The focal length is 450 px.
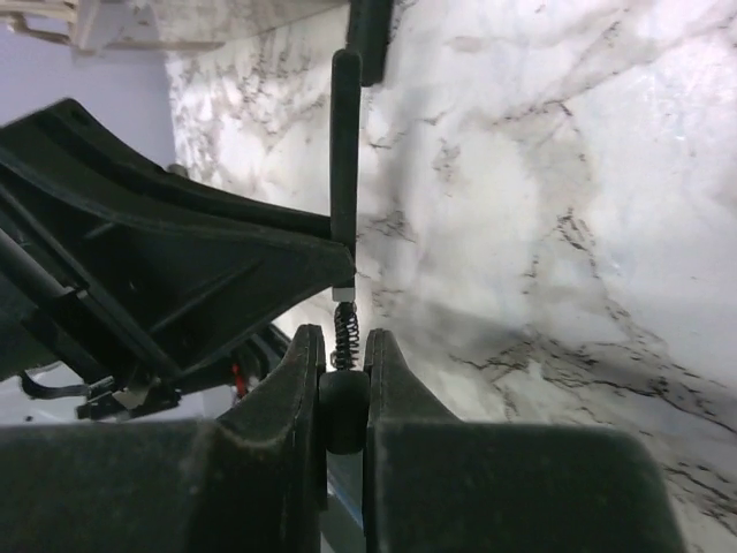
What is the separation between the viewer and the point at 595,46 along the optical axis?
12.1cm

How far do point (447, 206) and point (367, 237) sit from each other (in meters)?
0.064

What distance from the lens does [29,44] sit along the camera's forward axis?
0.565 metres

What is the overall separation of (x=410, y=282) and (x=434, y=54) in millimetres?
96

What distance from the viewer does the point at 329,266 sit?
0.178 m

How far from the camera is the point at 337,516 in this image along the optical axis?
330 mm

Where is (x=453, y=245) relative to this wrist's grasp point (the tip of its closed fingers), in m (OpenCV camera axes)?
(0.039, -0.033, 0.033)

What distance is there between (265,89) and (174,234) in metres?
0.207

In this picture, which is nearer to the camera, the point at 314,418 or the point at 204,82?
the point at 314,418

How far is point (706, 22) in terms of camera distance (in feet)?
0.328

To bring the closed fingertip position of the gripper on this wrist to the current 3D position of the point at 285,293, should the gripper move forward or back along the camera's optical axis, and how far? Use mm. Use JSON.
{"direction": "forward", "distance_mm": 31}

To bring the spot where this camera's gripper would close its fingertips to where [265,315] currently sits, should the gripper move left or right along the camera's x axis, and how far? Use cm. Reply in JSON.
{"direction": "left", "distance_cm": 3.6}

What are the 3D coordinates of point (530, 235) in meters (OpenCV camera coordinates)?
(0.053, -0.014, 0.150)

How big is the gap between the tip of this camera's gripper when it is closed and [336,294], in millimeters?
41

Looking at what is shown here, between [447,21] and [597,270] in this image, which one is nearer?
[597,270]

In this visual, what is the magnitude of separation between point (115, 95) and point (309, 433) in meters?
0.703

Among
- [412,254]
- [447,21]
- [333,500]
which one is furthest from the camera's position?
[333,500]

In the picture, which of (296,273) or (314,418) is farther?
(296,273)

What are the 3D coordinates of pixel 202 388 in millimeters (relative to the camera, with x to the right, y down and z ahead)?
(-176, 114, 467)

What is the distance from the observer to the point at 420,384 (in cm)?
9.4

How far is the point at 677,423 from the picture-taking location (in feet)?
0.390

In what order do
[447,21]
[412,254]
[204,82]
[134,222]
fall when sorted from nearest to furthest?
[134,222] < [447,21] < [412,254] < [204,82]

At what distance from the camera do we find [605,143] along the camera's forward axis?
0.123 meters

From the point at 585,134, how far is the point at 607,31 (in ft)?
0.085

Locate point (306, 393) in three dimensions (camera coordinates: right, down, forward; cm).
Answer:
(-1.3, 2.3, 8.9)

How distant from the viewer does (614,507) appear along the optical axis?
0.097ft

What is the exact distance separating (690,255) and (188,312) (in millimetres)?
163
